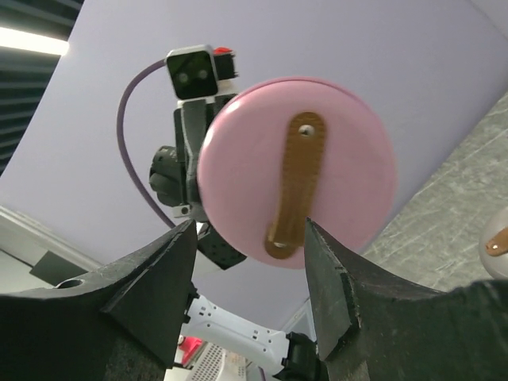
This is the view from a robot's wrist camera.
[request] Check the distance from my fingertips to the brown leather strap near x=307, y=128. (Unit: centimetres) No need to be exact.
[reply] 5
